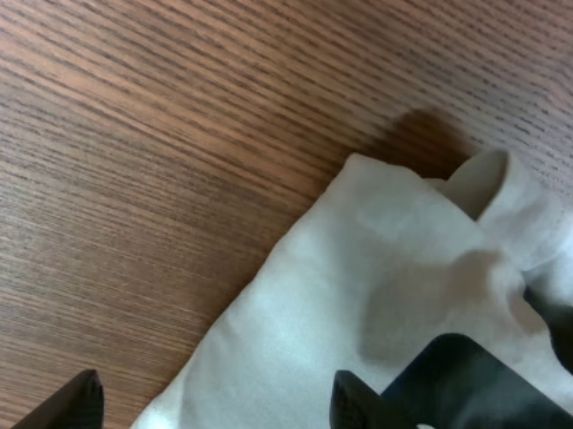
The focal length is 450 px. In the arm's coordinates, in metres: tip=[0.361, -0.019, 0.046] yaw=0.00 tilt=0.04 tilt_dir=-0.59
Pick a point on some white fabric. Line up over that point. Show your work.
White fabric: at (408, 258)
Spot straight below the gripper: (212, 253)
Offset right in the image ≈ 0.049 m
Offset up in the image ≈ 0.017 m
Image right, in the arm's axes = (cos(yaw), sin(yaw)) = (cos(0.00), sin(0.00)) = (1.000, 0.000)
Image up, in the arm's axes = (-sin(yaw), cos(yaw)) = (0.000, 1.000)
Move = offset right × image right + offset up × image up = 0.049 × (1.000, 0.000) + 0.017 × (0.000, 1.000) = (0.049, 0.017) m
New position = tip + move = (0.361, -0.019) + (0.049, 0.017) = (0.410, -0.002) m
Distance to move = √(0.049² + 0.017²) = 0.052 m
Lined up to begin with (within 0.02 m)? 0.052 ≥ 0.02, so no
